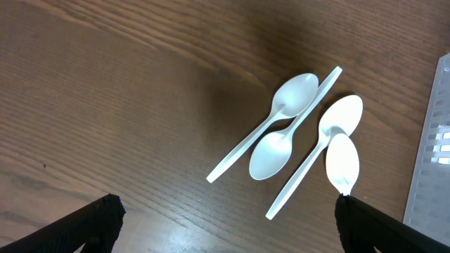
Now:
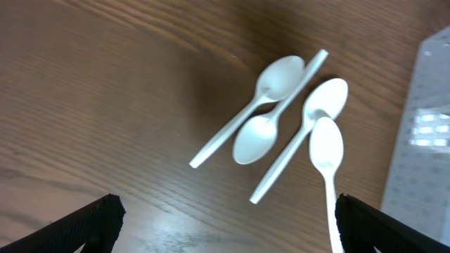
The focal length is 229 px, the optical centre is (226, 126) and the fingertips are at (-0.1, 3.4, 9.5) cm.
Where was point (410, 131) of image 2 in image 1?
[431, 149]
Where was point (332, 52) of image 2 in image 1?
[347, 69]
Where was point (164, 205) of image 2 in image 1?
[180, 219]
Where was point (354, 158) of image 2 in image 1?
[372, 175]
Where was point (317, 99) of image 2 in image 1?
[332, 116]
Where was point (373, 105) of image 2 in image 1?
[390, 121]
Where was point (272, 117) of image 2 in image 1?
[287, 133]
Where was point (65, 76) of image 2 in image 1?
[90, 94]
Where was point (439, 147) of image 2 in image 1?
out of view
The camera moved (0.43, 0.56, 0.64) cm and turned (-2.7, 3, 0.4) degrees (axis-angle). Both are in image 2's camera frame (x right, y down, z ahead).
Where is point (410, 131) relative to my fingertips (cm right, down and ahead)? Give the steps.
Match in image 1: (431, 149)
Lens distortion: small
Without the rotation = (431, 149) rotated by (2.7, -3, -0.4) degrees = (410, 136)
Parallax in y = 136 - 131 = 5 px, too small to triangulate
Depth by eye ≈ 25.5 cm
Right of the camera ≈ 20.8 cm
Down from the camera ≈ 0.6 cm
From the fingertips = (right, down, depth) - fingertips = (20.8, 0.6, 25.5) - (-0.1, 3.4, 9.5) = (20.9, -2.8, 16.0) cm
Between the fingers? no
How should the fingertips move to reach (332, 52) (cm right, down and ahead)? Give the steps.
Match in image 1: (347, 69)
Lens distortion: small
Without the rotation = (347, 69) rotated by (2.7, -3, -0.4) degrees = (333, 58)
Parallax in y = 58 - 52 = 6 px, too small to triangulate
Depth by eye ≈ 27.2 cm
Right of the camera ≈ 12.7 cm
Down from the camera ≈ -8.9 cm
From the fingertips = (right, down, depth) - fingertips = (12.7, -8.9, 27.2) - (-0.1, 3.4, 9.5) = (12.8, -12.3, 17.7) cm
Between the fingers? no
